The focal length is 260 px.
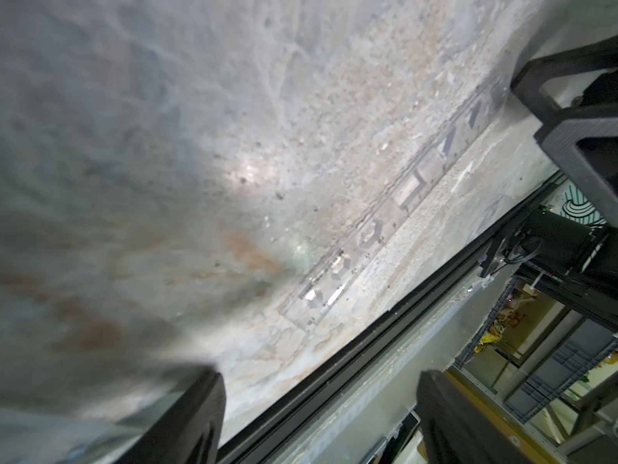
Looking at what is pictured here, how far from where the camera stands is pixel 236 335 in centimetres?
9.9

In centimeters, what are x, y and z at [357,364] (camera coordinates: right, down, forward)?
(3.7, 9.4, 19.4)

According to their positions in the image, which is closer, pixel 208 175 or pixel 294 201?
pixel 208 175

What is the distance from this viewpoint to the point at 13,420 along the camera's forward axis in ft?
0.209

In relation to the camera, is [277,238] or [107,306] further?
[277,238]

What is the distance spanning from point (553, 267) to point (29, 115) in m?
0.442

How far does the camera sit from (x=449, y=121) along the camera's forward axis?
12.0cm

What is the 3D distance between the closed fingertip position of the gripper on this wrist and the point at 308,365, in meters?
0.058

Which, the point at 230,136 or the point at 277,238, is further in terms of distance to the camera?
the point at 277,238

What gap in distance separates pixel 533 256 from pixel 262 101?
0.366m

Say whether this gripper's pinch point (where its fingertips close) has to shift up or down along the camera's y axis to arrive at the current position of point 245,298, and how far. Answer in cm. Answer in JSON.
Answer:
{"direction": "up", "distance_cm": 3.0}

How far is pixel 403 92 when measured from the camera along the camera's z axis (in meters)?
0.092

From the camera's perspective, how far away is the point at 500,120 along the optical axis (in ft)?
0.513

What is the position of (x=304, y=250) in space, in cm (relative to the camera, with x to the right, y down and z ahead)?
(-0.1, 0.7, 9.9)

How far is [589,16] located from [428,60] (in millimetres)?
185

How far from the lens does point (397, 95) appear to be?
0.091m

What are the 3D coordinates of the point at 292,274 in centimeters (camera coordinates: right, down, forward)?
(-0.6, 1.5, 10.1)

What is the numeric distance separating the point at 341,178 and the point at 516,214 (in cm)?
32.3

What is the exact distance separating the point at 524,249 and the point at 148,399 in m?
0.415

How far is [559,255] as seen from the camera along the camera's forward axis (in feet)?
0.993

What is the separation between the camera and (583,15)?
0.162 metres

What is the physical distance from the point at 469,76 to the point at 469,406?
122mm

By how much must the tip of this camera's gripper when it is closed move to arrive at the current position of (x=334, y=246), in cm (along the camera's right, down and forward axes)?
(0.6, -4.6, 1.5)

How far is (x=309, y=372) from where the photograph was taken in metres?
0.153

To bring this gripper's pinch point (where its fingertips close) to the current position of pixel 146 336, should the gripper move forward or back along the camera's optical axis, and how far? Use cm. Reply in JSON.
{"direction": "back", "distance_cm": 1.9}
